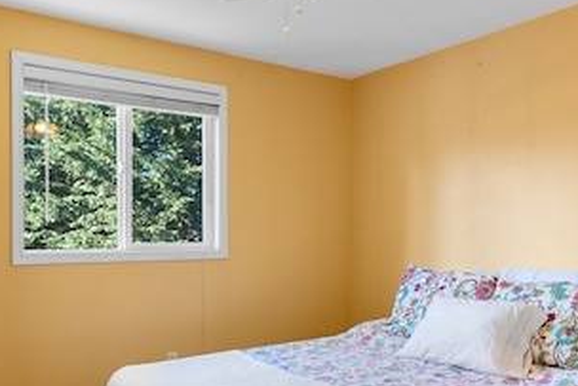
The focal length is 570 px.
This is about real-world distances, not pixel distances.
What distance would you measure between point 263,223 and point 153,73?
1217mm

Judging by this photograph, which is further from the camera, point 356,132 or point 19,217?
point 356,132

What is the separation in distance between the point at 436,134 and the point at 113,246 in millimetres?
2173

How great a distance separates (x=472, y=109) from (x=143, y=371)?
2.45 metres

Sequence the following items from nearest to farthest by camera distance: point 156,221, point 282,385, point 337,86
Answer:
point 282,385, point 156,221, point 337,86

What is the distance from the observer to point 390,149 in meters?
4.09

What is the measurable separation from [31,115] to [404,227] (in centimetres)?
245

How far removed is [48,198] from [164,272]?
0.80 metres

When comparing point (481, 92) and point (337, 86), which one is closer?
point (481, 92)

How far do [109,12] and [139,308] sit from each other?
169 centimetres

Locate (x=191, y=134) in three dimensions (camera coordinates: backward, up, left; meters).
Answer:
(-3.75, 0.38, 0.64)

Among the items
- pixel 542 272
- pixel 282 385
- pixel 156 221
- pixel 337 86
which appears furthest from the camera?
pixel 337 86

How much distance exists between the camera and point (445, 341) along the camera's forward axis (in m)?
2.61

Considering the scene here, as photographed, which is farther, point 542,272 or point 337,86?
point 337,86

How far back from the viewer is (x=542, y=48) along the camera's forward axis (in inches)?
124

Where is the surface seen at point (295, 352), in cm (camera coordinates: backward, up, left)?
(-275, -79, -3)

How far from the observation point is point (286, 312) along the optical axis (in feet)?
13.1

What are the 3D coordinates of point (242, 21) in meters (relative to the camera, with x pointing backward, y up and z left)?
(-3.23, 0.95, 0.26)

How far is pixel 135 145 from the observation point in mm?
3515

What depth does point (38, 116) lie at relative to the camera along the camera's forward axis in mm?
3188

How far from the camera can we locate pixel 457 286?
3.02 m

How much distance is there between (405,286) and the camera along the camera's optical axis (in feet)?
11.0

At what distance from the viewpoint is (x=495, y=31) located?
11.1 ft
